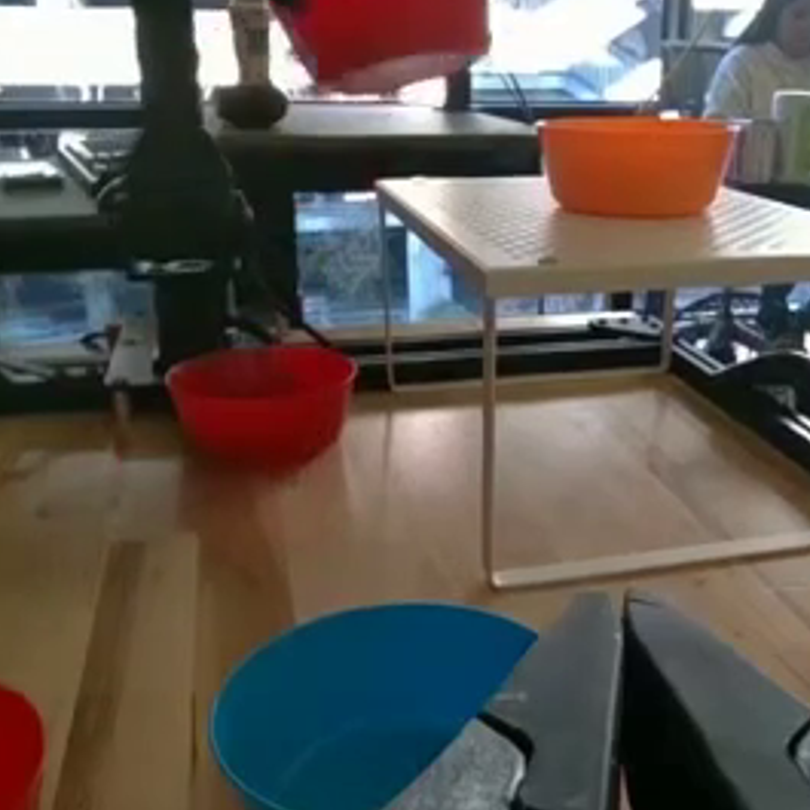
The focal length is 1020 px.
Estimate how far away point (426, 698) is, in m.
0.379
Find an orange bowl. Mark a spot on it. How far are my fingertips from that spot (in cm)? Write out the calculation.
Where the fingertips would meet: at (633, 641), depth ≈ 10.9 cm
Orange bowl: at (631, 166), depth ≈ 53.8 cm
Forward = object depth − fingertip depth = 53.8 − 10.9 = 42.9 cm
Right of the fingertips ≈ 4.0 cm
Down from the fingertips ≈ -17.9 cm
Distance = √(forward² + right² + down²) = √(42.9² + 4.0² + (-17.9)²) = 46.7 cm
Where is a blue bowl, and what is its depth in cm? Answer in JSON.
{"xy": [353, 698], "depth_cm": 37.3}
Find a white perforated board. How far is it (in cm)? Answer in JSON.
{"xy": [536, 249], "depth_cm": 46.0}
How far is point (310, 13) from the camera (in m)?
0.497
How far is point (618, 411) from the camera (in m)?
0.717
